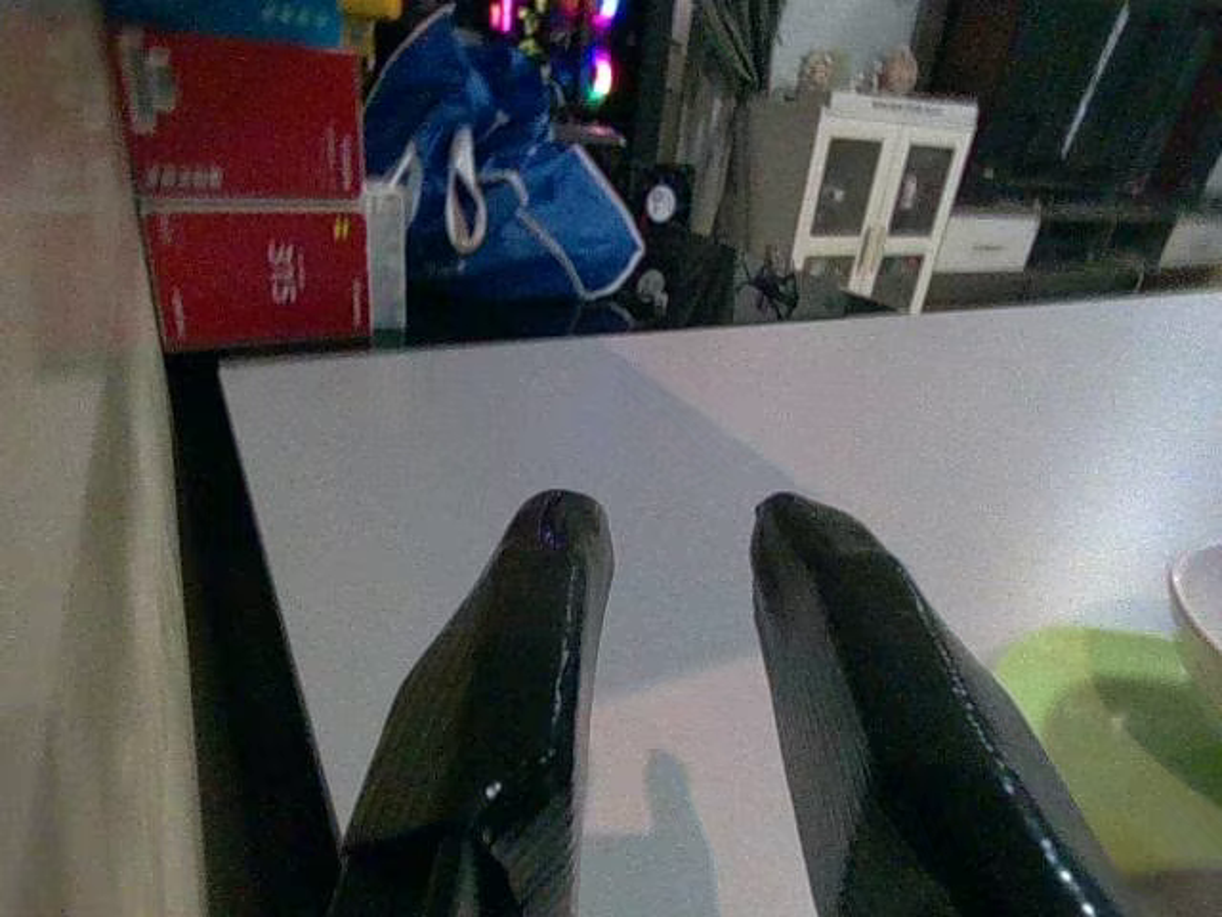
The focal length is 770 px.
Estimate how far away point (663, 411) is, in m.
0.543
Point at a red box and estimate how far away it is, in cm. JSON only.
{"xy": [226, 115], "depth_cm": 51.5}
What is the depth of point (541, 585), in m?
0.074
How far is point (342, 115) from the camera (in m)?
0.554
